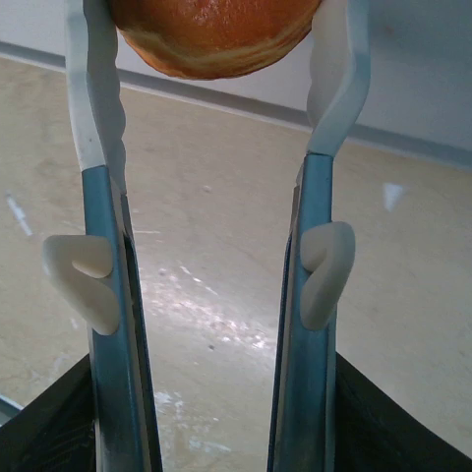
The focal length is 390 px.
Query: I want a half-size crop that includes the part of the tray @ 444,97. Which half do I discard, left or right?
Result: Left
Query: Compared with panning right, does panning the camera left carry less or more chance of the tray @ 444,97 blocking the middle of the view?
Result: Less
